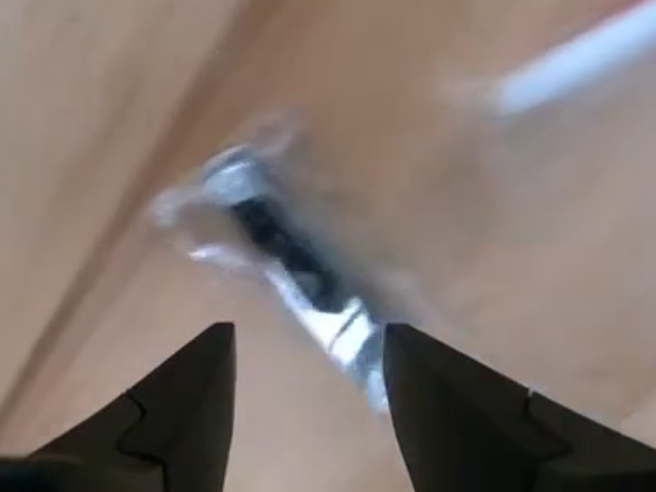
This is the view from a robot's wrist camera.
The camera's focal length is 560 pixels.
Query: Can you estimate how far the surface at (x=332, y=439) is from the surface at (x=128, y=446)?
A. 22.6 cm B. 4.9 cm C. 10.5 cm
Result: C
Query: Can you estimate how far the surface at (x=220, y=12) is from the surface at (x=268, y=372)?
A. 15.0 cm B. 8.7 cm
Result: B
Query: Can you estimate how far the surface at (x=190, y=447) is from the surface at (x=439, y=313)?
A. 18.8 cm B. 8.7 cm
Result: B
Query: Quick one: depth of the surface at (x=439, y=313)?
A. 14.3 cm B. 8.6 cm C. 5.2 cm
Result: A
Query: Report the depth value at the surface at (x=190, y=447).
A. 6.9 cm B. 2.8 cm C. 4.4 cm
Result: A
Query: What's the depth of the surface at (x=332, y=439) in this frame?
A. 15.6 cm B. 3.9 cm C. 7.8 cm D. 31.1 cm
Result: A
